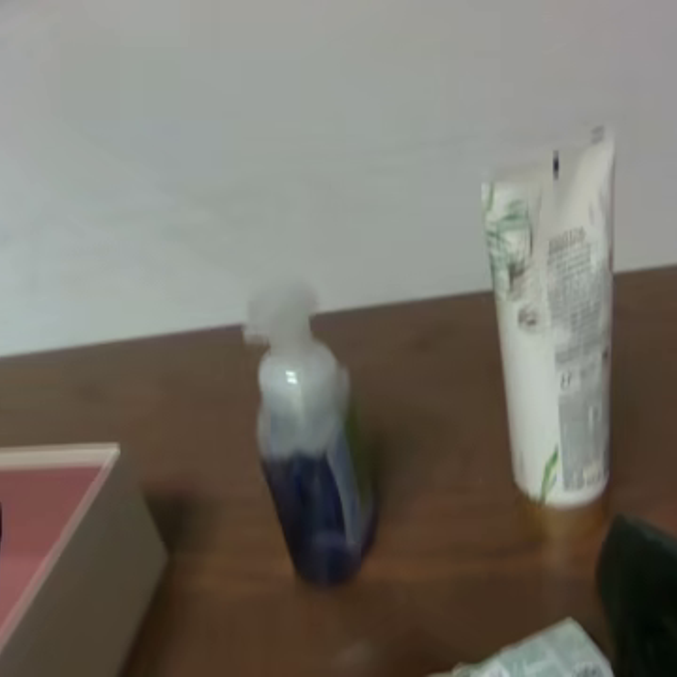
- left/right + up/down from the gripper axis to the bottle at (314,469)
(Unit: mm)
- 9 millimeters right; 118 millimeters down
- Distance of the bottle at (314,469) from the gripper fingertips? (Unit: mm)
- 217 millimeters
